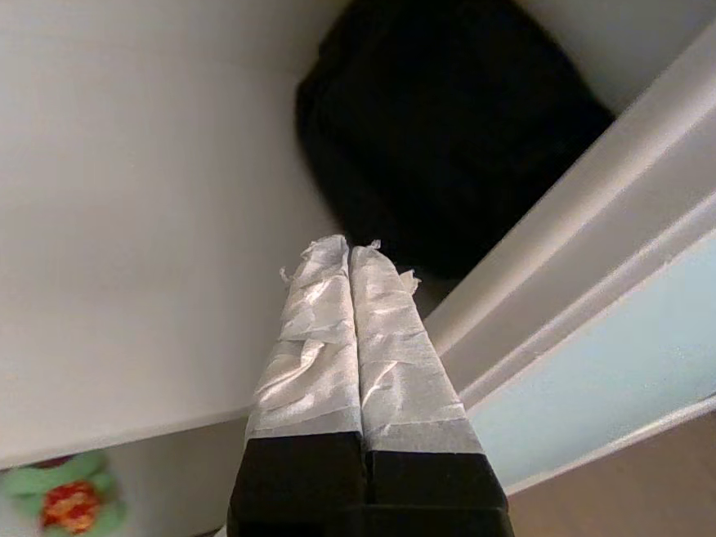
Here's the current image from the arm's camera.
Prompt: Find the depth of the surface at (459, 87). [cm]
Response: 57.4 centimeters.

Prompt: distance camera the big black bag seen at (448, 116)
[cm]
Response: 57.7 centimeters.

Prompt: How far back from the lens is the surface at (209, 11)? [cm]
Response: 66.4 centimeters.

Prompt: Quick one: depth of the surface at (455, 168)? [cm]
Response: 56.5 centimeters.

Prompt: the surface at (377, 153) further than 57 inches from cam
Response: No.

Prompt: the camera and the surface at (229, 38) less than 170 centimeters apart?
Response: Yes.

